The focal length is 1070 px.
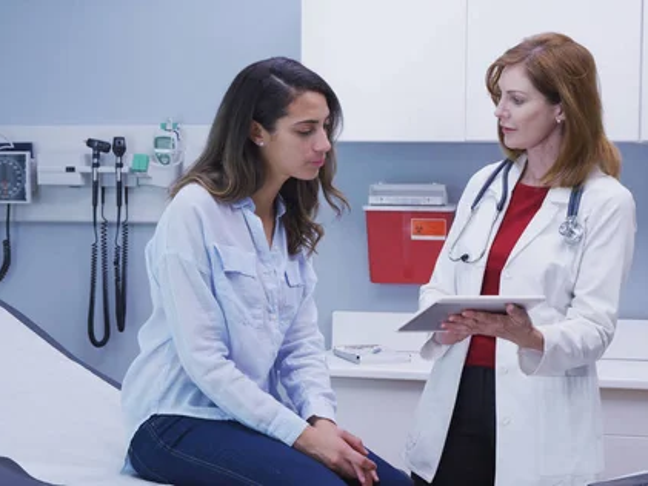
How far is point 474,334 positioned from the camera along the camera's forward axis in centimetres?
206

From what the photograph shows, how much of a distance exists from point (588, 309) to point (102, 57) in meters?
2.13

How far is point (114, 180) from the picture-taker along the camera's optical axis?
3545 millimetres

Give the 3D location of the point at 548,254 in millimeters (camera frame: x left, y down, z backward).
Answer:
(-436, 22, -2062)

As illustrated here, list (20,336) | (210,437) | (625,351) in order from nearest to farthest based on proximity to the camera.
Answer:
1. (210,437)
2. (20,336)
3. (625,351)

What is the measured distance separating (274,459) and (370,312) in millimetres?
1623

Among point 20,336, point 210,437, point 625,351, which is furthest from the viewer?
point 625,351

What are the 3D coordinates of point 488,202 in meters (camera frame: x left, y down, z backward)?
(-0.34, -0.08, -2.22)

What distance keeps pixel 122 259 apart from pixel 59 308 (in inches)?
12.0

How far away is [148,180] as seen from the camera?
349 centimetres

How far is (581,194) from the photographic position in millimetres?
2084

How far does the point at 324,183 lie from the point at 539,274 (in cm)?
46

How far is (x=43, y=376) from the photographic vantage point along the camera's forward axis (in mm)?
2483

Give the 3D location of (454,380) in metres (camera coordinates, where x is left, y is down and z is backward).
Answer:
(-0.26, 0.27, -2.11)

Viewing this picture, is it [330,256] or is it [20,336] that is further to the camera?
[330,256]

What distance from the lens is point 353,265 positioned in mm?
3413

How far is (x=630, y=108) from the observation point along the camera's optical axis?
2852mm

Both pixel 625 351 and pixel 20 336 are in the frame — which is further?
pixel 625 351

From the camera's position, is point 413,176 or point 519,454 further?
point 413,176

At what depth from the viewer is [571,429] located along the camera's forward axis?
6.66 feet

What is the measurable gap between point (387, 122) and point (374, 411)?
81 cm

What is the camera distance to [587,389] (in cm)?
206

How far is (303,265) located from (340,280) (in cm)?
130
